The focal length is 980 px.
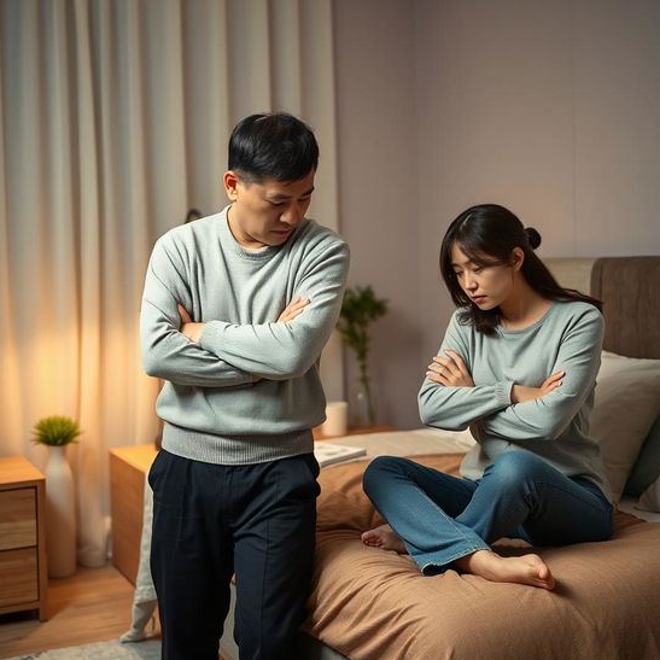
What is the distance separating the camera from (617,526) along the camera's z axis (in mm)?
2347

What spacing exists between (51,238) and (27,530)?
1101 millimetres

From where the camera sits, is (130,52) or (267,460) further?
(130,52)

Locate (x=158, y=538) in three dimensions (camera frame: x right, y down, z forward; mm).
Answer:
(-355, 433, 2044)

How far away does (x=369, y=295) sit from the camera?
13.5 feet

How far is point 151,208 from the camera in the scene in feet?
12.6

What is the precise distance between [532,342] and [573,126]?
145 cm

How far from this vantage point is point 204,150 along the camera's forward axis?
3.94m

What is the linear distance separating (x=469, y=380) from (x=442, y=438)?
1.03 metres

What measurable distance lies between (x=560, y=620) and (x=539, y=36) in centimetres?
241

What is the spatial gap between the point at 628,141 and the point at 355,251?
1.39m

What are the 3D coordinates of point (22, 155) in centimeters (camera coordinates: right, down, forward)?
(-114, -65, 360)

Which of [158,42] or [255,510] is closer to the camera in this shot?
[255,510]

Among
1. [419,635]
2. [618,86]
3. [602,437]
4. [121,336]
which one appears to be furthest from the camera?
[121,336]

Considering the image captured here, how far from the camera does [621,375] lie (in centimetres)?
275

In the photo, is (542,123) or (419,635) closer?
(419,635)

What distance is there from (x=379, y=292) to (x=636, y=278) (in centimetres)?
150

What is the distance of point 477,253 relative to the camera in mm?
2180

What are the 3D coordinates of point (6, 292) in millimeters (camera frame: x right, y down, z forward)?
(-1186, -137, 3589)

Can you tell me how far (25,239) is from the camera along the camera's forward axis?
362 centimetres

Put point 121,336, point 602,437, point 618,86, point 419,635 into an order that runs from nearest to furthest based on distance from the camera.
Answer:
point 419,635, point 602,437, point 618,86, point 121,336

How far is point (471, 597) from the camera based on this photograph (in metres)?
1.81

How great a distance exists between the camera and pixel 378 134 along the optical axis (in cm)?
426
